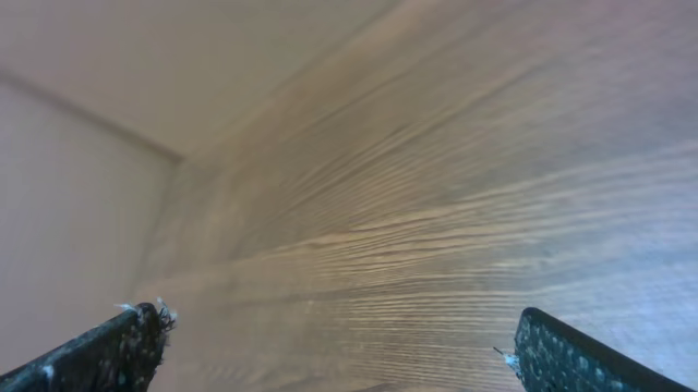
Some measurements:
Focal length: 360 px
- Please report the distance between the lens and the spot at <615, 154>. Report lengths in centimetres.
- Looks like 26 cm.
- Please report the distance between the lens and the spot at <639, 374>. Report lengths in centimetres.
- Looks like 6 cm.
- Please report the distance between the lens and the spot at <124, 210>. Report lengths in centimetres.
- Looks like 94 cm.
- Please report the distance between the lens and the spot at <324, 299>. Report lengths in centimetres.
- Looks like 41 cm.
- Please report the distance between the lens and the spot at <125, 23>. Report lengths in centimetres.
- Looks like 65 cm.
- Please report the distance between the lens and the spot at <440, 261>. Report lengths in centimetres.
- Looks like 33 cm.
